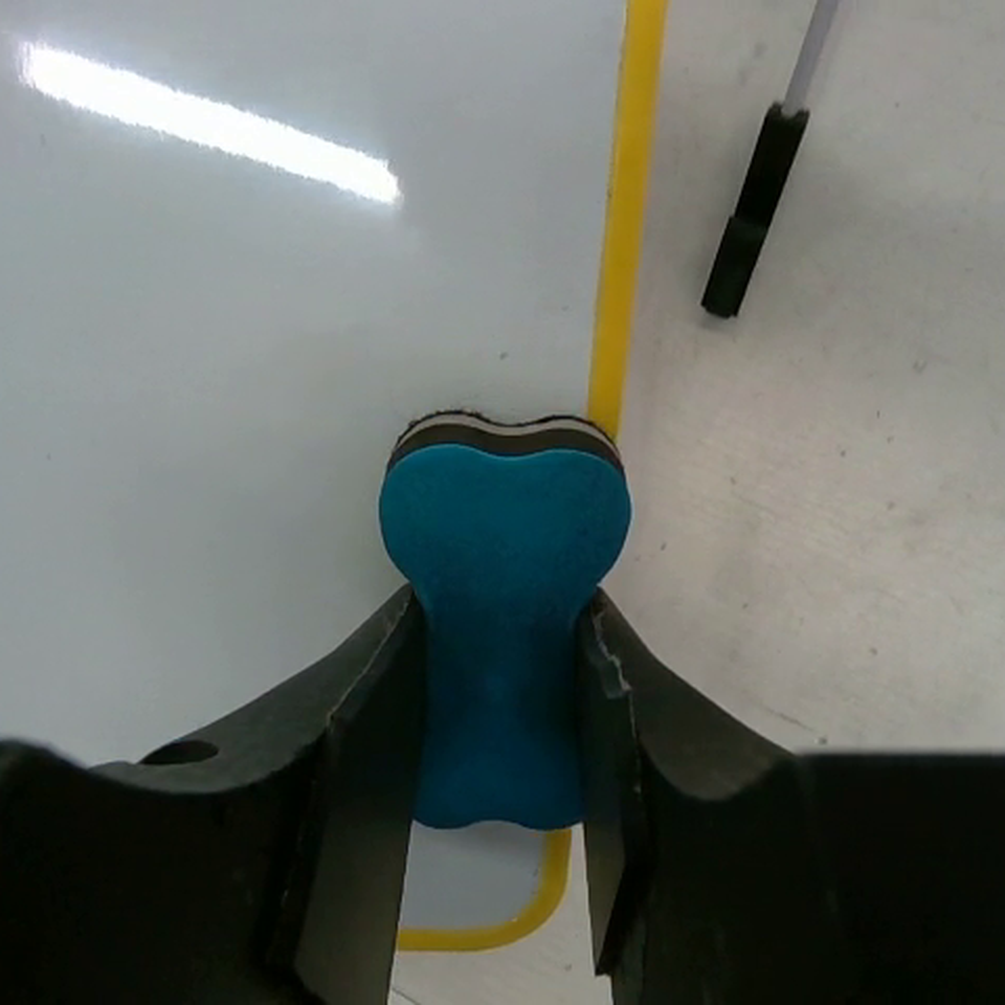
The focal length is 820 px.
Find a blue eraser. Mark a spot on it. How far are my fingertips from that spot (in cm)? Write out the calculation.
Where the fingertips would meet: at (503, 606), depth ~ 14.9 cm
Blue eraser: at (503, 518), depth ~ 12.2 cm
Forward = object depth - fingertip depth = 12.2 - 14.9 = -2.7 cm
Right of the fingertips ~ 0.1 cm
Down from the fingertips ~ -1.6 cm
Distance = sqrt(forward**2 + right**2 + down**2) = sqrt((-2.7)**2 + 0.1**2 + (-1.6)**2) = 3.1 cm
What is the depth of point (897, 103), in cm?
28.3
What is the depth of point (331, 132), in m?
0.13
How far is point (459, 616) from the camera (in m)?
0.13
